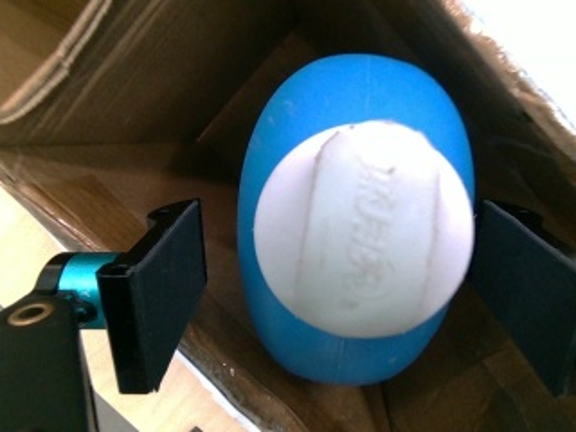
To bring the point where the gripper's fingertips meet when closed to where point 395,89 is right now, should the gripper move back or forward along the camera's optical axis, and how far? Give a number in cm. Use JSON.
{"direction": "back", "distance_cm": 2.1}

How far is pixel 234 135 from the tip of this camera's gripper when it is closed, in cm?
15.0

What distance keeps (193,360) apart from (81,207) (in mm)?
48

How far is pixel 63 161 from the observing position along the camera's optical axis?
10.9 cm

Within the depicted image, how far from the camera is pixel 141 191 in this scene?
0.133 metres

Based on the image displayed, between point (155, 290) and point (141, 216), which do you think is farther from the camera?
point (141, 216)

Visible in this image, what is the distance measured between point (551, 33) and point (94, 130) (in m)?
0.248

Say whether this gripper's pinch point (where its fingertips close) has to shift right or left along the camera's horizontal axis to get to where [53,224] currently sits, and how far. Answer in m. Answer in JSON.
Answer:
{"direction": "left", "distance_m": 0.067}

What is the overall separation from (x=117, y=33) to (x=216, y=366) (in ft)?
0.263

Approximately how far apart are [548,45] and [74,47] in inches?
9.81

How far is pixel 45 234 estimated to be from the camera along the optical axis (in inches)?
11.58

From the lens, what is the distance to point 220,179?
0.712 feet

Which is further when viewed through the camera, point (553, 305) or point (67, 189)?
point (67, 189)

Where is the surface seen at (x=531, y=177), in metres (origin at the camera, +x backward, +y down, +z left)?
(-0.088, -0.009, -0.057)

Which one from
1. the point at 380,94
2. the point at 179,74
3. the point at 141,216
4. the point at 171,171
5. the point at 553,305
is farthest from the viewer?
the point at 171,171

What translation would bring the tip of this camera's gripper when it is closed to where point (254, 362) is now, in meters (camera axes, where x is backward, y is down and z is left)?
(0.000, 0.035, 0.024)

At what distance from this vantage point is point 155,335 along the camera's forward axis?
0.074 meters

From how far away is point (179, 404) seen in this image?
0.290 metres

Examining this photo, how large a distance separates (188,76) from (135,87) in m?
0.035

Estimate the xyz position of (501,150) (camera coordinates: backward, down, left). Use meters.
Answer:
(-0.107, -0.018, -0.060)

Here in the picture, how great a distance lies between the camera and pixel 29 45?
0.509 feet

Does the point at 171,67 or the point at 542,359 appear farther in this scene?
the point at 171,67

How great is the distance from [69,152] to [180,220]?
0.053m

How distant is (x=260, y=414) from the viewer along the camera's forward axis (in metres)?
0.099

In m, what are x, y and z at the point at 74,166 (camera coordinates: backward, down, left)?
(-0.112, -0.014, 0.060)

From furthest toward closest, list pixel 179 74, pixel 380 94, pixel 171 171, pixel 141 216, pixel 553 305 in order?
pixel 171 171
pixel 179 74
pixel 141 216
pixel 380 94
pixel 553 305

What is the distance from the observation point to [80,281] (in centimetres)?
7.2
